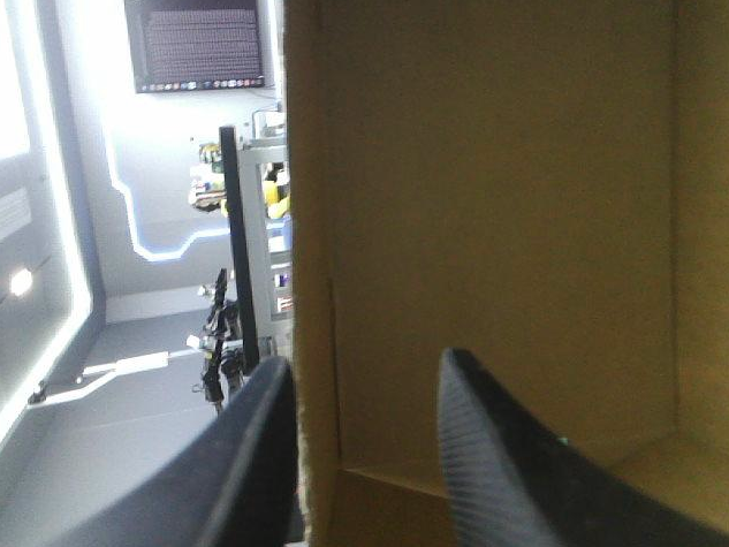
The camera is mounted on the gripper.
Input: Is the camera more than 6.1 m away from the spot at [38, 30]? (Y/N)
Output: N
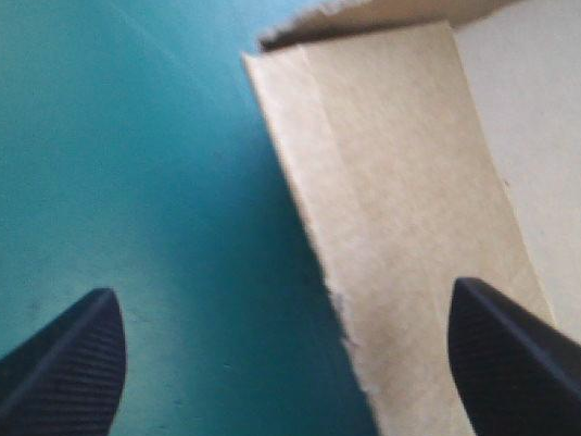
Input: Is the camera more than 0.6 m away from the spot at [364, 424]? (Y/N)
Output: N
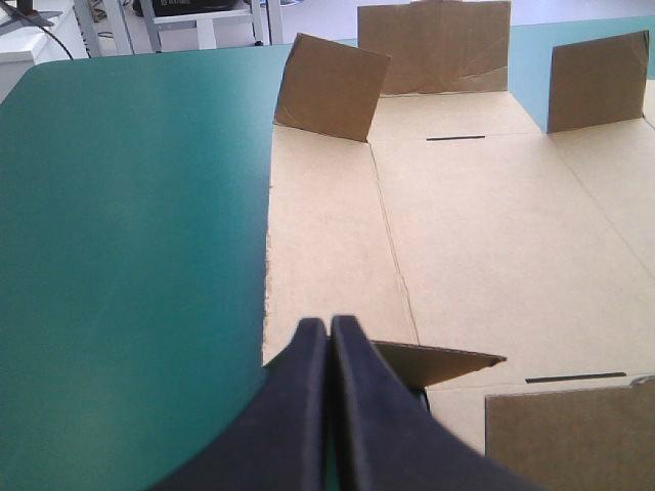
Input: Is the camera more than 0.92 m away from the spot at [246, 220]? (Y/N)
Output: N
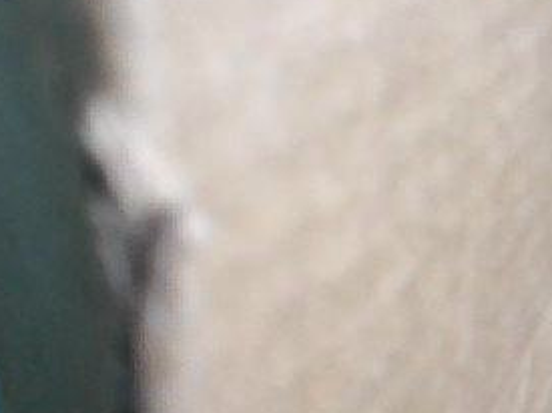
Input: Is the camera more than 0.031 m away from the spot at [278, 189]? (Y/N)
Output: Y
